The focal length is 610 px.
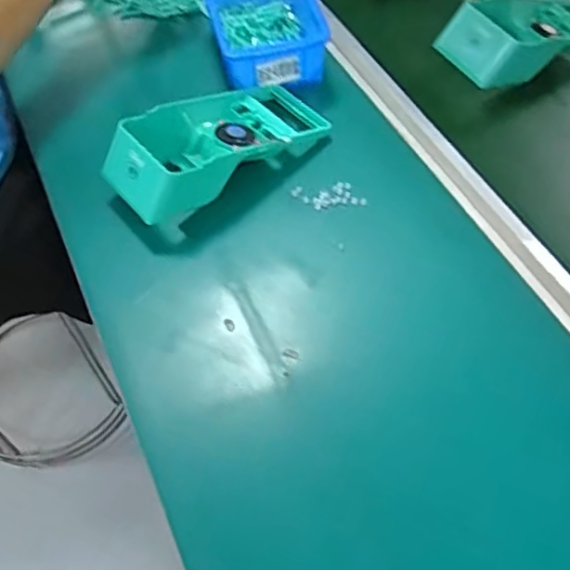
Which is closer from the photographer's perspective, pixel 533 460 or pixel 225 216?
pixel 533 460

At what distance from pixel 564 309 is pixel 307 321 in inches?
7.33

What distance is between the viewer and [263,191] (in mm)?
516

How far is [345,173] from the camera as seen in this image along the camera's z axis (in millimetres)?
526

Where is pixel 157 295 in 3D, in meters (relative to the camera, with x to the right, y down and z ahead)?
(-0.097, 0.008, 0.459)

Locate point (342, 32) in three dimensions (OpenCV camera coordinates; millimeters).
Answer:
(58, -254, 632)

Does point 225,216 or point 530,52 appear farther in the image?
point 530,52

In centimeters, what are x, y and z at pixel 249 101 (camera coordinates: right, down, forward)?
(-3.2, -16.3, 55.3)

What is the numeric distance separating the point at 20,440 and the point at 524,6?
1.149m

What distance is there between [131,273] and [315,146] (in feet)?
0.653

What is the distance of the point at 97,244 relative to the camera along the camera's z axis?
1.590 feet

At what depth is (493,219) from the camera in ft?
1.607

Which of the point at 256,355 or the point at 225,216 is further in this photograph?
the point at 225,216

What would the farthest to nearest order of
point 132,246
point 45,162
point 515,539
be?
point 45,162
point 132,246
point 515,539

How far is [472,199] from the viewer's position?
1.650 feet

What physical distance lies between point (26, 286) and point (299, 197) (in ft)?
1.545

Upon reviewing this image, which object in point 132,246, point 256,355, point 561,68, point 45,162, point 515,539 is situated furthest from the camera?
point 561,68

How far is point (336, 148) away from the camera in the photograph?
21.40 inches

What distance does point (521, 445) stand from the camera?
0.384 metres

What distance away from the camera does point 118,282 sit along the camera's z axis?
0.466m

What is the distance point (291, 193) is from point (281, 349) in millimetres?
149

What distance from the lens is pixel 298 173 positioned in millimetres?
529

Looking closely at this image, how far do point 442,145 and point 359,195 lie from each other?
9.7 cm
